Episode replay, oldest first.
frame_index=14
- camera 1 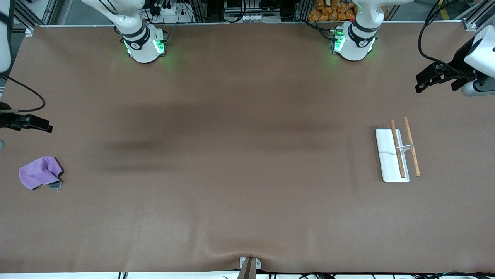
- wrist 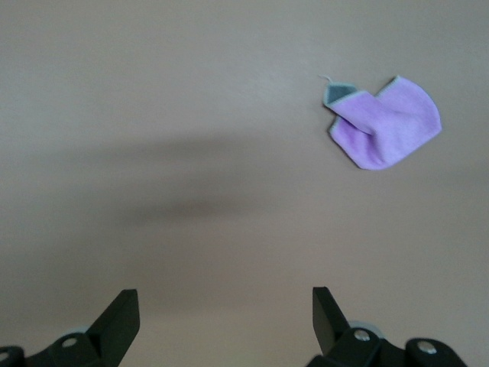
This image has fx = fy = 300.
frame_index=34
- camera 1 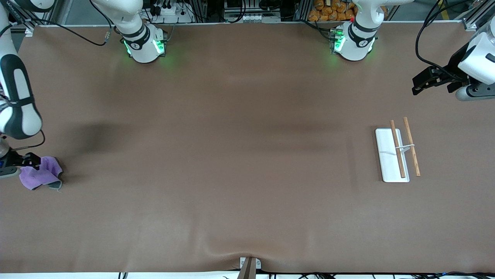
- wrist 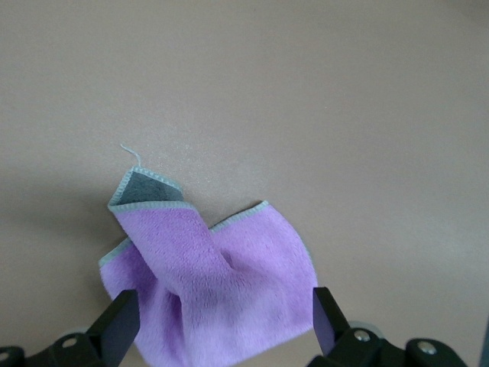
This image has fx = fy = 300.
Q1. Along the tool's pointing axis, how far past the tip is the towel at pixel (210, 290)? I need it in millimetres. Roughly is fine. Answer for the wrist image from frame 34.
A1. Roughly 50 mm

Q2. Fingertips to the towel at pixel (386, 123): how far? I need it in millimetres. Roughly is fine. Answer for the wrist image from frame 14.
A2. Roughly 399 mm

